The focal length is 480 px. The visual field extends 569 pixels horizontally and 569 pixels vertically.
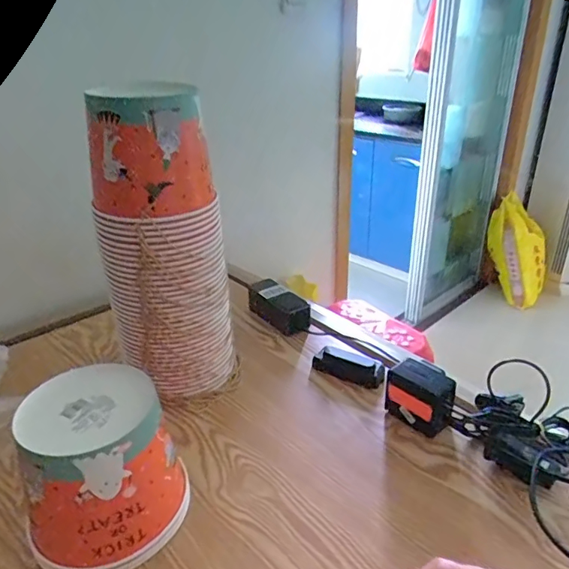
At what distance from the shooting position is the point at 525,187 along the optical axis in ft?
7.73

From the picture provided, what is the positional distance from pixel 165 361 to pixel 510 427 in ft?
1.46

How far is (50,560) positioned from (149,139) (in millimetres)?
441

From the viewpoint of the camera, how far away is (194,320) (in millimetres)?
645

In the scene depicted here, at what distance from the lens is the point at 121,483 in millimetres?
440

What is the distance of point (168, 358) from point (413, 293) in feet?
6.94

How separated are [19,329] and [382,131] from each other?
2120mm

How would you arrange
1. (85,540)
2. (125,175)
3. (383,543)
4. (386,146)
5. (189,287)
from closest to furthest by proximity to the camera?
(85,540), (383,543), (125,175), (189,287), (386,146)

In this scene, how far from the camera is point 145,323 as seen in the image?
2.059 feet

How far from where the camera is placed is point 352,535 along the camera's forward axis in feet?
1.65

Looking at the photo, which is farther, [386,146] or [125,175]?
[386,146]

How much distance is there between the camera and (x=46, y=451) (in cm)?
41.7

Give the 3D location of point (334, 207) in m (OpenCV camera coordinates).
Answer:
(0.184, -0.283, 1.775)

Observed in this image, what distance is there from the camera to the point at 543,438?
23.28 inches

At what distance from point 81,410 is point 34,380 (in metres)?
0.33

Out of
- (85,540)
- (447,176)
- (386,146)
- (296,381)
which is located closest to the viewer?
(85,540)

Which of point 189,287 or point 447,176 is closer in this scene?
point 189,287

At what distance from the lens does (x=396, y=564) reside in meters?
0.47

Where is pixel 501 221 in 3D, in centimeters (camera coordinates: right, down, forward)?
(103.4, -30.2, 229.6)

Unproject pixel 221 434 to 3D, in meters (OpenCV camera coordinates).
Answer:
(-0.083, 0.197, 0.636)

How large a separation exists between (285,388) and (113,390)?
0.28 metres

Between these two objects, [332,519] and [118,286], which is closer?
[332,519]

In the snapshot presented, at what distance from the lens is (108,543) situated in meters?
0.45
